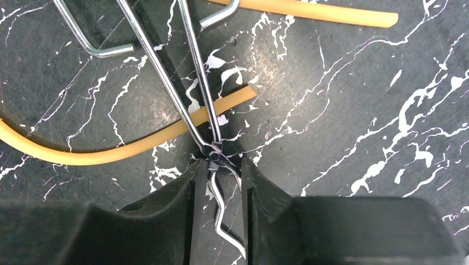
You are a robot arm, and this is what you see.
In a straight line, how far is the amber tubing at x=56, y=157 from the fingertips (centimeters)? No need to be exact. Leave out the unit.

10

